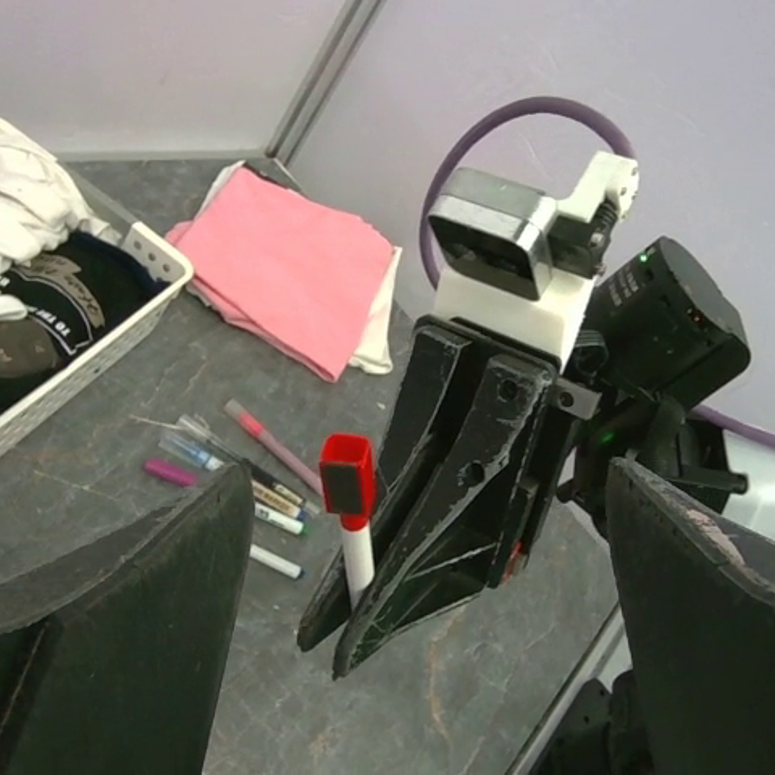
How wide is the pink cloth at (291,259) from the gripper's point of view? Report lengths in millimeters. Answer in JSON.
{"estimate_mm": 201}
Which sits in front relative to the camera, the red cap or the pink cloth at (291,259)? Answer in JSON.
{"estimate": "red cap"}
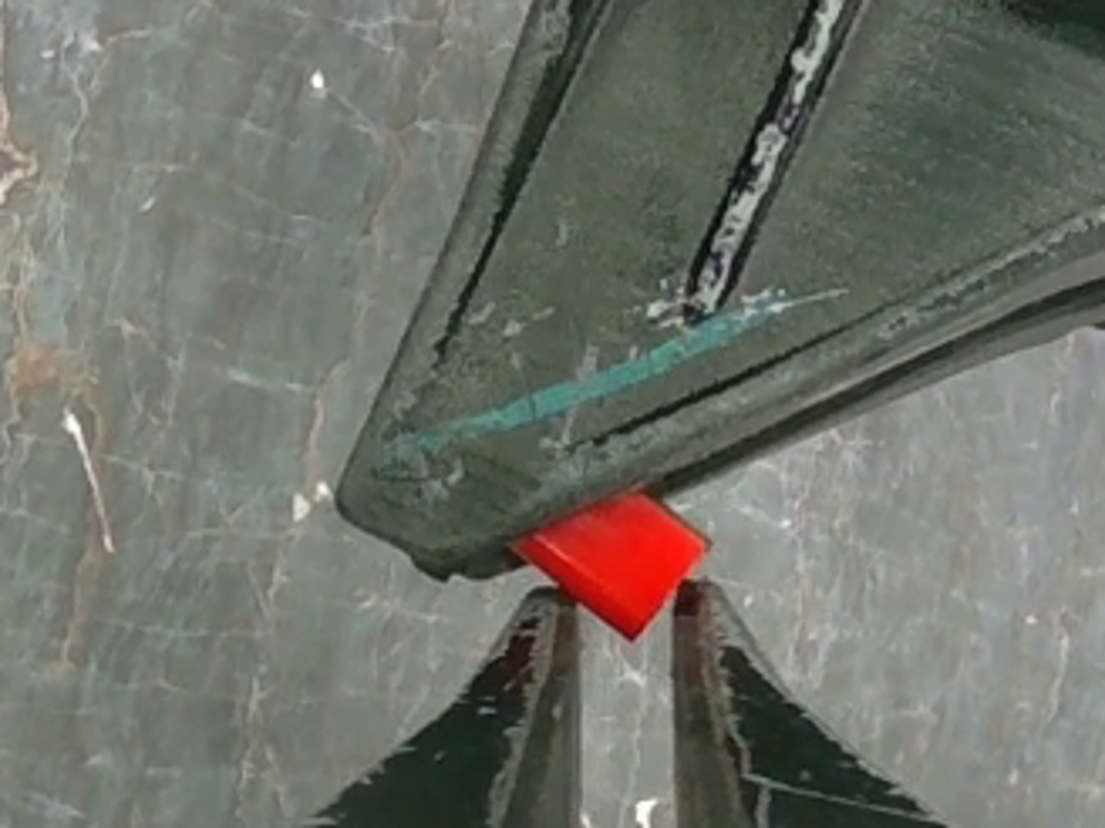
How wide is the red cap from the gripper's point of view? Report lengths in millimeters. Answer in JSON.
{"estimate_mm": 12}
